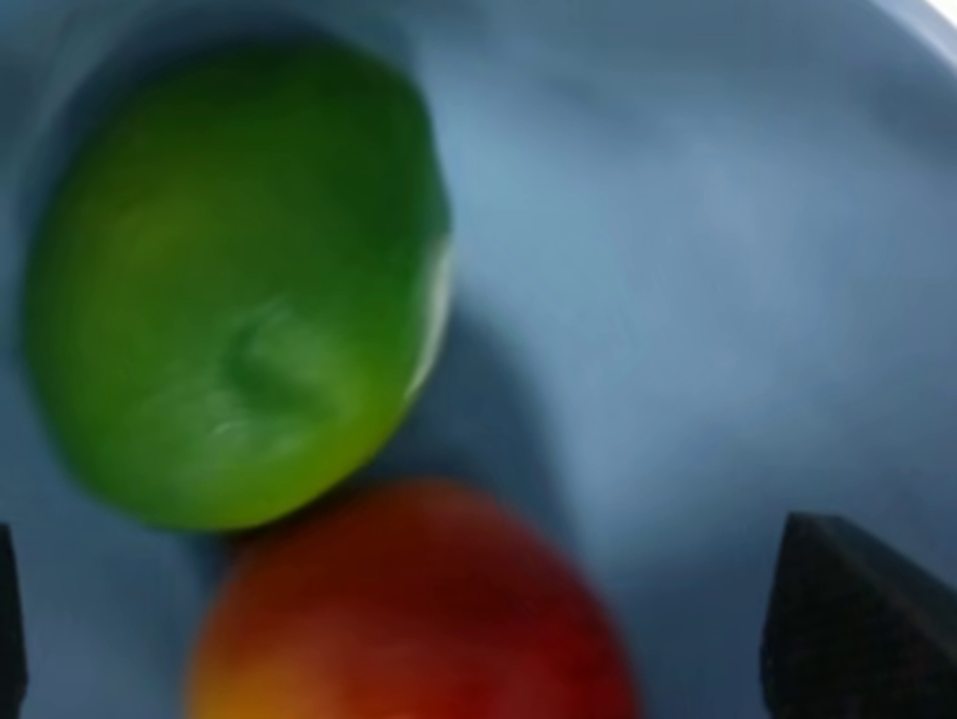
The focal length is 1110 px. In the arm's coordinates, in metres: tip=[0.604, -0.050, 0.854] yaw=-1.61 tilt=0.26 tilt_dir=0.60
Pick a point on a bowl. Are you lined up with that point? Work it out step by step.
Bowl: at (741, 250)
Spot straight below the gripper: (451, 379)
Gap right in the picture ≈ 0.049 m
Gap up in the picture ≈ 0.029 m
Picture right, in the arm's axes = (cos(yaw), sin(yaw)) = (cos(-1.61), sin(-1.61)) = (-0.039, -0.999)
Picture up, in the arm's axes = (-sin(yaw), cos(yaw)) = (0.999, -0.039)
Move = gap right · picture right + gap up · picture up = 0.049 · (-0.039, -0.999) + 0.029 · (0.999, -0.039) = (0.027, -0.050) m
New position = tip + move = (0.604, -0.050) + (0.027, -0.050) = (0.631, -0.100) m
Distance to move = √(0.027² + (-0.050)²) = 0.057 m
Lined up (within 0.02 m)? 0.057 ≥ 0.02, so no
